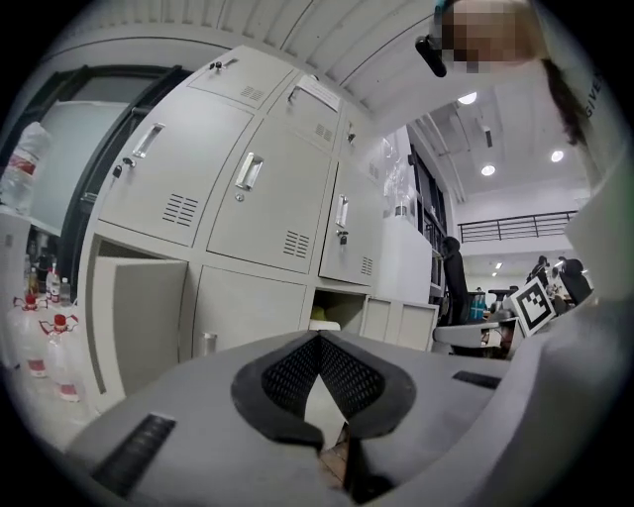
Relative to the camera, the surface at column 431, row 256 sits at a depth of 843 mm.
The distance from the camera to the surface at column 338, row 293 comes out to 735 mm.
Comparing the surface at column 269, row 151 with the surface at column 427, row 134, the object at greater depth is the surface at column 427, row 134.
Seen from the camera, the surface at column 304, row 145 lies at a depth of 426 mm.
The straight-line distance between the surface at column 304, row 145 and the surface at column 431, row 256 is 974 mm.
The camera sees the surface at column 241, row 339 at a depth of 303 mm.
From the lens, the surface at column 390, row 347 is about 71 mm away.
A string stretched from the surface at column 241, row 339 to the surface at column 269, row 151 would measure 501 mm.
